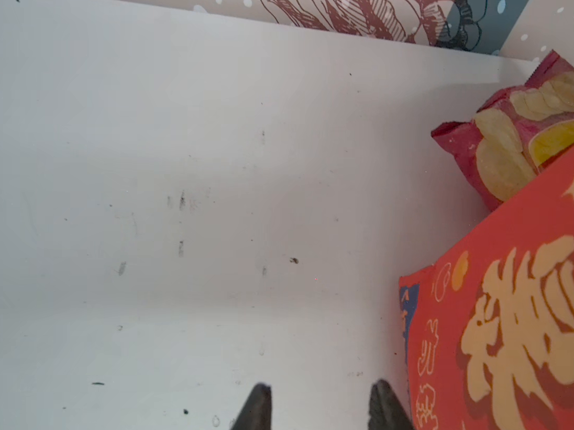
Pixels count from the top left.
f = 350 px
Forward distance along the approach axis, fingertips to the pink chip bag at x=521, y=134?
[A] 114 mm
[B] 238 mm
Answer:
[B]
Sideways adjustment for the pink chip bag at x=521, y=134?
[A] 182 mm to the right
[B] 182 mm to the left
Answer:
[A]
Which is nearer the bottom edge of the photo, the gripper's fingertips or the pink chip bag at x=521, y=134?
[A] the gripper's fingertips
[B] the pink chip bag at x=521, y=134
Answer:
[A]
